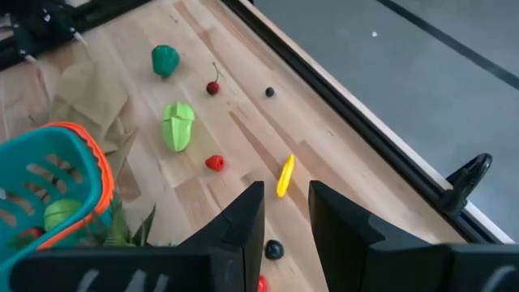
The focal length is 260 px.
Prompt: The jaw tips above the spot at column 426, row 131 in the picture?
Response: No

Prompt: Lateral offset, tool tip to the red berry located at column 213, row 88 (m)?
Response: 0.099 m to the left

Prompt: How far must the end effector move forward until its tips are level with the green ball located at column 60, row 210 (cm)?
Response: Approx. 19.5 cm

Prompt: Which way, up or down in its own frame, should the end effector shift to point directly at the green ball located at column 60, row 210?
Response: Down

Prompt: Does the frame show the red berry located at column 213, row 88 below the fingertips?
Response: No

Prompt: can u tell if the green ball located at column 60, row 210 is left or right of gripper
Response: Left

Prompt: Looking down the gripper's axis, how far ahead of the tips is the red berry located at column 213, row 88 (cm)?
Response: Approx. 36.7 cm

